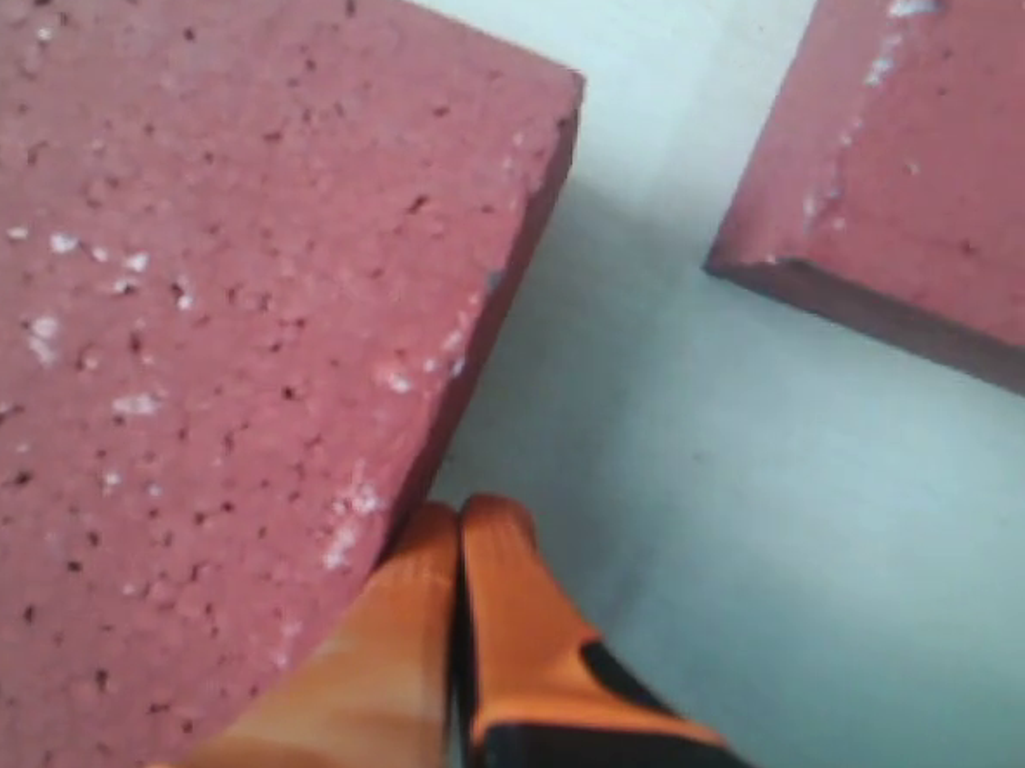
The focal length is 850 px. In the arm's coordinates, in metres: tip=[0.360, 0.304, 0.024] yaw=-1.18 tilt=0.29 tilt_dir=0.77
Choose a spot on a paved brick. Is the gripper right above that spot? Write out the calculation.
Paved brick: pixel (904, 165)
Going straight down, the gripper lands at: (483, 490)
Offset right in the image ≈ 0.054 m
Offset up in the image ≈ 0.055 m
Image right, in the arm's axes = (cos(yaw), sin(yaw)) = (cos(-1.18), sin(-1.18)) = (0.381, -0.925)
Image up, in the arm's axes = (-sin(yaw), cos(yaw)) = (0.925, 0.381)
Move = offset right × image right + offset up × image up = 0.054 × (0.381, -0.925) + 0.055 × (0.925, 0.381) = (0.071, -0.029) m
Goal = tip + move = (0.360, 0.304) + (0.071, -0.029) = (0.431, 0.275) m
Distance to move = √(0.071² + (-0.029)²) = 0.077 m
Lined up (within 0.02 m)? 0.077 ≥ 0.02, so no
